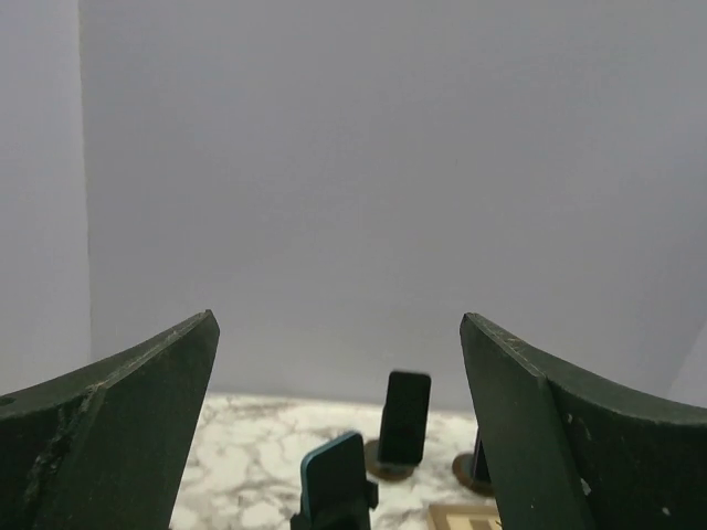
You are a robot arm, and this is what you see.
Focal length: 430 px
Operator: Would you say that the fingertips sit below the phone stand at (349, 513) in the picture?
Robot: no
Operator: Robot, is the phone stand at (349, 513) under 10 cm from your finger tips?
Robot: no
